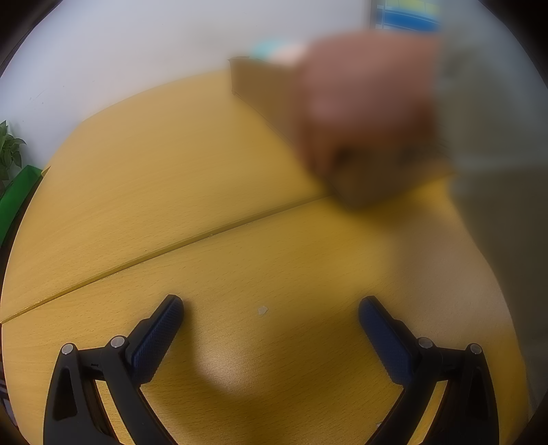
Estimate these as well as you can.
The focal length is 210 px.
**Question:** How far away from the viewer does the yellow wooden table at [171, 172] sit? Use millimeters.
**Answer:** 179 mm

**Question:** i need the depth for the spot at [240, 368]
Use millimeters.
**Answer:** 89 mm

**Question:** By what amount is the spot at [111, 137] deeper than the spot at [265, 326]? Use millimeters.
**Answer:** 150 mm

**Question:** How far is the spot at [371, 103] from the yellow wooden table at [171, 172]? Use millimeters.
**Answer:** 176 mm

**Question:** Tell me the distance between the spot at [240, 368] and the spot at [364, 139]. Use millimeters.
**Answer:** 132 mm

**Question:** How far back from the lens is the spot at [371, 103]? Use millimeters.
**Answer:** 81 mm

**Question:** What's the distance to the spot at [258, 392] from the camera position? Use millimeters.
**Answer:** 81 mm

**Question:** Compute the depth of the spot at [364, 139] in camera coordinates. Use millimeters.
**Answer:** 93 mm

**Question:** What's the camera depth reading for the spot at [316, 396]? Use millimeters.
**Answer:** 80 mm

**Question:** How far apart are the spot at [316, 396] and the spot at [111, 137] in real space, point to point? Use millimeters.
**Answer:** 423 mm

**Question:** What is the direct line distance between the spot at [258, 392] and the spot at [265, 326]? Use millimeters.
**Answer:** 36 mm

